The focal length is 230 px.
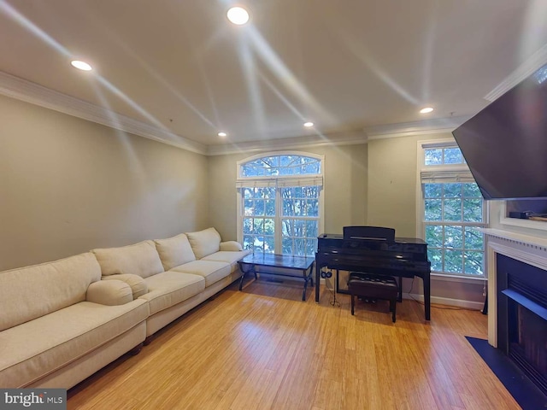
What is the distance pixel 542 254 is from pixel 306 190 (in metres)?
2.92

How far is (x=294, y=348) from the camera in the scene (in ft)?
7.45

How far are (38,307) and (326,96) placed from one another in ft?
10.9

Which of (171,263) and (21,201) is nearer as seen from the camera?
(21,201)

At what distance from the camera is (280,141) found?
419 centimetres

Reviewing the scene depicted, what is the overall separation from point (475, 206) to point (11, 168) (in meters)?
5.35

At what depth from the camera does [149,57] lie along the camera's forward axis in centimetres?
180

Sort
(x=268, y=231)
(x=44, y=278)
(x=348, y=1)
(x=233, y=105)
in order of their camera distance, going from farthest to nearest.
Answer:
(x=268, y=231)
(x=233, y=105)
(x=44, y=278)
(x=348, y=1)

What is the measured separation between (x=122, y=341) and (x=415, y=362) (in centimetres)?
261

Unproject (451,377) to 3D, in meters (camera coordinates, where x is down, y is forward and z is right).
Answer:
(1.42, 1.89, 1.47)

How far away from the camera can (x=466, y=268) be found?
3154 mm

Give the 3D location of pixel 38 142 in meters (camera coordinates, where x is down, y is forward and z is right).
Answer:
(-0.64, 2.32, -2.39)

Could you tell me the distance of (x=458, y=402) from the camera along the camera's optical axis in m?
1.64

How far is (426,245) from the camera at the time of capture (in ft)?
9.33

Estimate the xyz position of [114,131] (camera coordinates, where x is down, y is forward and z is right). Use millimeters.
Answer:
(-985, 3039, -2123)

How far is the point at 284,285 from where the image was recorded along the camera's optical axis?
13.0 feet

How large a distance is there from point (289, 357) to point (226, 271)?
1674mm

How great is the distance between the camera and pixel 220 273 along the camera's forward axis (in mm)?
3365

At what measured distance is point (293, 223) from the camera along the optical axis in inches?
169

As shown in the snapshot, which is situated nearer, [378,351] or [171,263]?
[378,351]

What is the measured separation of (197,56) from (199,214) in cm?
328

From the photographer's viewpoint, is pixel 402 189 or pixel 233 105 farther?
pixel 402 189

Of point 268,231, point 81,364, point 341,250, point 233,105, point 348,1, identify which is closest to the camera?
point 348,1
